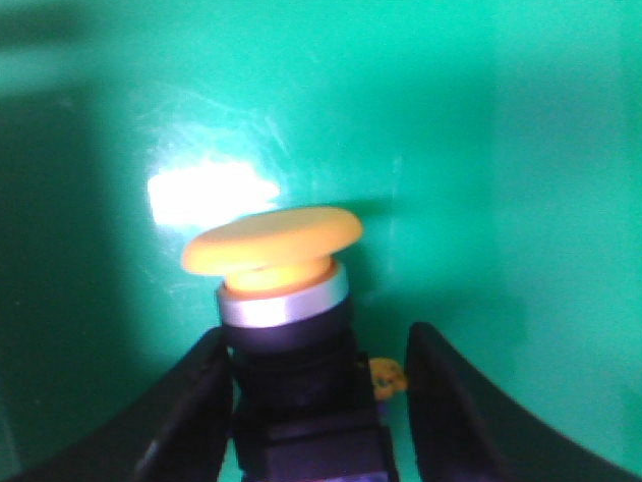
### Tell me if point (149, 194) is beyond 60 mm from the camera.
yes

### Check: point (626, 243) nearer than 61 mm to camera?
no

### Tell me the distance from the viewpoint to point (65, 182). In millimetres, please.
129

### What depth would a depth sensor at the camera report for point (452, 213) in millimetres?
134

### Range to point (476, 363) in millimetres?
140

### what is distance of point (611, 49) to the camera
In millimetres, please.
130

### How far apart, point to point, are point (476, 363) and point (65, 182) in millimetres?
119

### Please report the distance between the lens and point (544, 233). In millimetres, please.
136

